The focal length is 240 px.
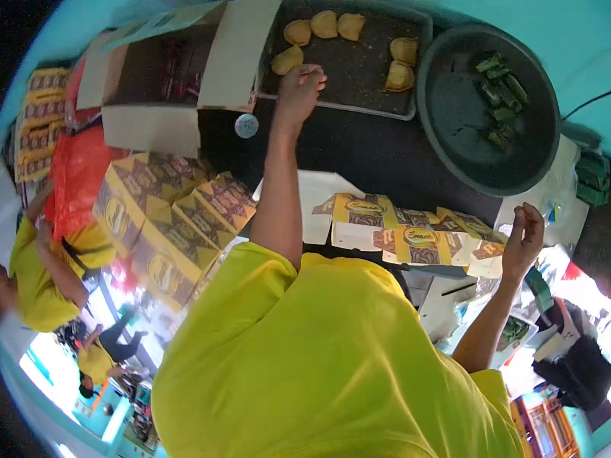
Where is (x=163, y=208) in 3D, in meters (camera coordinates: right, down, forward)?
(-0.239, -0.034, 0.339)

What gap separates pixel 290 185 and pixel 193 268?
187 millimetres

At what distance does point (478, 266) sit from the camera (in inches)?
20.12

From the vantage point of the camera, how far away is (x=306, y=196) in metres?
0.72

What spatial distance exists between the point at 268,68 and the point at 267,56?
34 mm

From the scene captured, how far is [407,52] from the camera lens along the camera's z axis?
37.5cm

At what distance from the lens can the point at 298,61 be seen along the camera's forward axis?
441 mm

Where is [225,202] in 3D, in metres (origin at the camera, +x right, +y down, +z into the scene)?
(-0.167, -0.054, 0.466)

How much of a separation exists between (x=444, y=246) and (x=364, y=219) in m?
0.19

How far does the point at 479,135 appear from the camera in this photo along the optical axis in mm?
427

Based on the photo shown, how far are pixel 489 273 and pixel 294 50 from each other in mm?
806

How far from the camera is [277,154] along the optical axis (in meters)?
0.32

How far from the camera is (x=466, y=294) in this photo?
26.15 inches

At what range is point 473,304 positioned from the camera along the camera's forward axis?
0.60 metres

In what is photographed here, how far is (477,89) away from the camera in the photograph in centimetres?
37.9

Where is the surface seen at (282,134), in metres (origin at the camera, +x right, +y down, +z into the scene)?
(-0.035, -0.132, 0.311)
